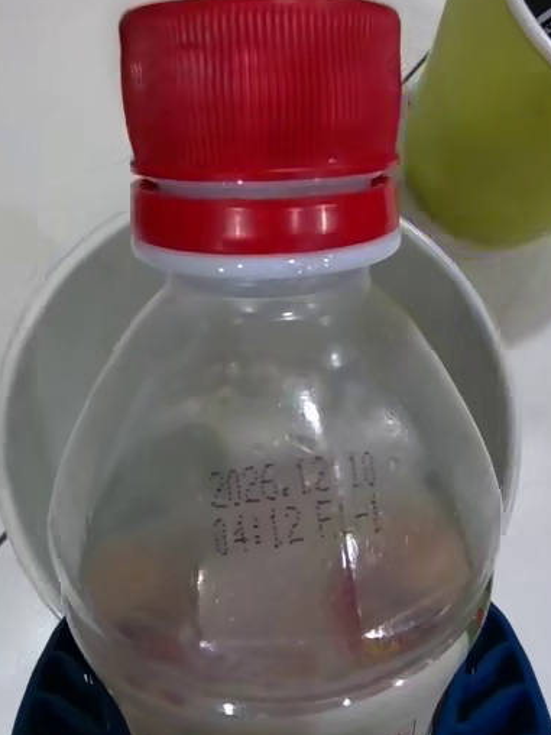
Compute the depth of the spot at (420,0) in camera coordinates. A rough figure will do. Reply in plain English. Along the camera's viewing axis, the spot at (420,0) is 49cm out.
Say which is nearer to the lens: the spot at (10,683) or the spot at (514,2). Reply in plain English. Depth-wise, of the spot at (10,683) and the spot at (514,2), the nearer is the spot at (514,2).
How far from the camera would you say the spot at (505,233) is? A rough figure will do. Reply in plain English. The z-distance from the camera to the spot at (505,233) is 43cm.
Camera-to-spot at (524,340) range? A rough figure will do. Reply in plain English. In camera coordinates, the spot at (524,340) has a depth of 46cm.
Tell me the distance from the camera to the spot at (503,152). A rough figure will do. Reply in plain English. The image puts the spot at (503,152) at a depth of 33cm.
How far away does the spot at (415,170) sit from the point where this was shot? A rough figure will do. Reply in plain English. The distance from the camera to the spot at (415,170) is 45cm.
